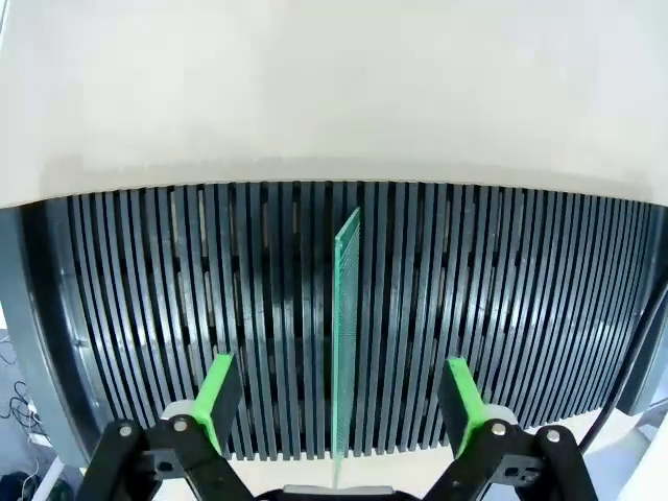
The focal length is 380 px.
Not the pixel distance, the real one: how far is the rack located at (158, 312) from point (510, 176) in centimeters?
around 22.4 centimetres
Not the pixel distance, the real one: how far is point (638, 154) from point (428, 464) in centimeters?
around 30.2 centimetres
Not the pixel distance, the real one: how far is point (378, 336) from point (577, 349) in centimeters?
around 15.8 centimetres
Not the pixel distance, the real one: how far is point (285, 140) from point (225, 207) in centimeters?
around 4.9 centimetres
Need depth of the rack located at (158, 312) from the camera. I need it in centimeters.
around 19.2 centimetres
